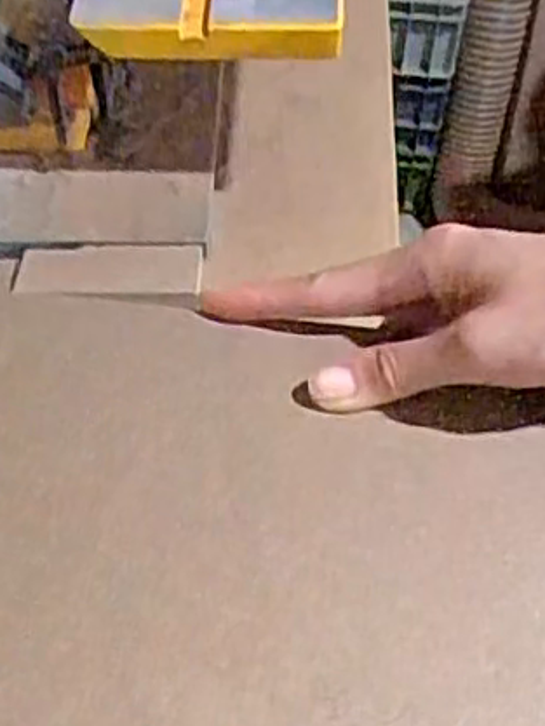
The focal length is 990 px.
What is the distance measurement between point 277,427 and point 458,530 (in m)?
0.07

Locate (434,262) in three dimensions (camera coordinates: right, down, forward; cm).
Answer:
(5.6, -3.4, 35.8)

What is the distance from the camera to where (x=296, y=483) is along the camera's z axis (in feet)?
1.11

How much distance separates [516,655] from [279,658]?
0.07 m

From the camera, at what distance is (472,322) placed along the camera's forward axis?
33.8cm

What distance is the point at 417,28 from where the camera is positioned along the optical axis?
1810mm

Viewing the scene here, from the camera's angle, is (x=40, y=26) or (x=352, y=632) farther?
(x=40, y=26)

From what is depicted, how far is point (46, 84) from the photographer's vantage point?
2.213 feet

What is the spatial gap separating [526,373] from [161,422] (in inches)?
5.00

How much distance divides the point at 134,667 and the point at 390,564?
8.9 centimetres

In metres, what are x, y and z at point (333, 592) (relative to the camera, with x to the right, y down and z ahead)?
(0.019, 0.073, 0.312)

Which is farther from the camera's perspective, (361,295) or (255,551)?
(361,295)

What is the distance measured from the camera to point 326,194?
29.01 inches

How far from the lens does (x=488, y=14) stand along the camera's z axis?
73.01 inches

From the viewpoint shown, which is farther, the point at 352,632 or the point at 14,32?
the point at 14,32

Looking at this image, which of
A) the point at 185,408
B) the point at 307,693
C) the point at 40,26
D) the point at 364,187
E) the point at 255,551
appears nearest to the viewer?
the point at 307,693

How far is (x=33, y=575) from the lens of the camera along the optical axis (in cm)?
31.1

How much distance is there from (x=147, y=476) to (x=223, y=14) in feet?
1.19

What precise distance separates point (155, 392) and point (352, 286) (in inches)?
3.22

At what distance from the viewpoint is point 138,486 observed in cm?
33.8

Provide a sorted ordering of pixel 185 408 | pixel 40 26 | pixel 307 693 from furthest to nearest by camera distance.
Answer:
1. pixel 40 26
2. pixel 185 408
3. pixel 307 693

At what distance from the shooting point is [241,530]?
0.33 m

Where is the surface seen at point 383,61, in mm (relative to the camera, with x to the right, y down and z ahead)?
(79, -216, 761)
